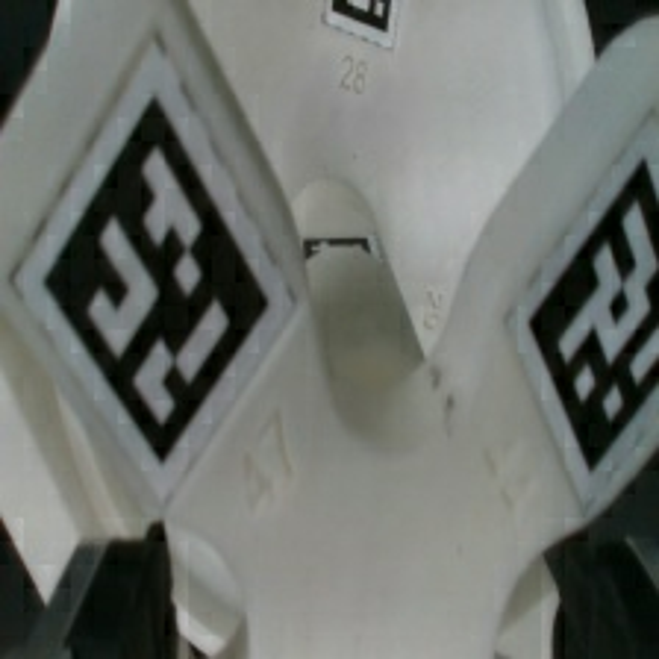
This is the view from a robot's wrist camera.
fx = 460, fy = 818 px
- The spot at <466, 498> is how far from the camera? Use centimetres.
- Around 6.4 centimetres.
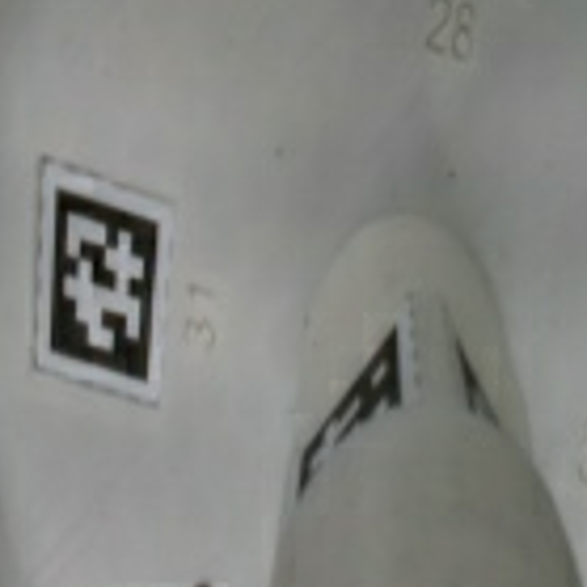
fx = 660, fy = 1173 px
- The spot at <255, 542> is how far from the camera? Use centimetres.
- Around 14.9 centimetres.
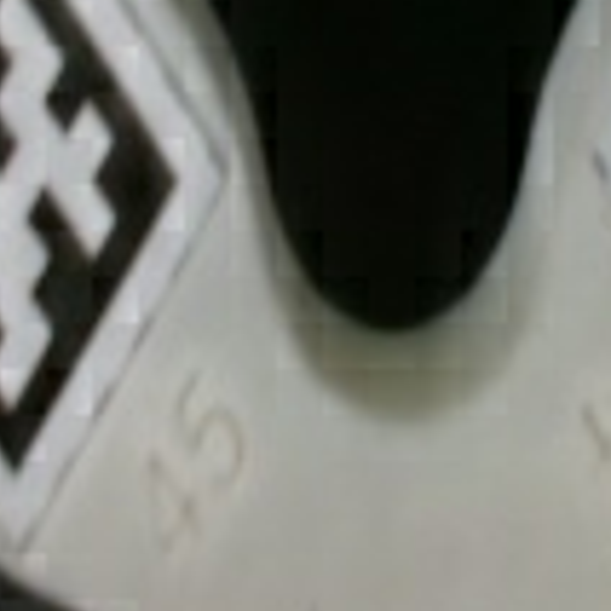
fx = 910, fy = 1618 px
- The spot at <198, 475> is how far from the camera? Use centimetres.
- Around 7.5 centimetres.
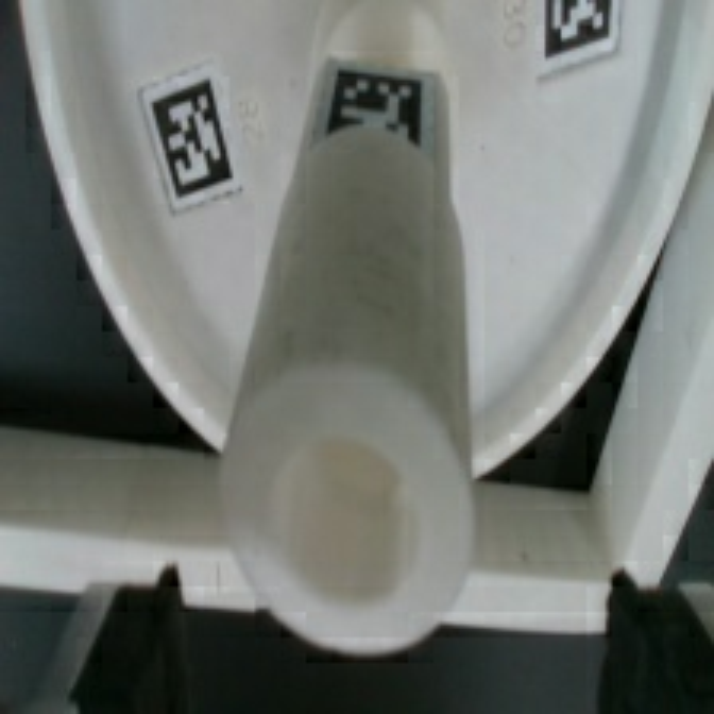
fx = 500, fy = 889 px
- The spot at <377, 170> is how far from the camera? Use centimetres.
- Around 9.0 centimetres.
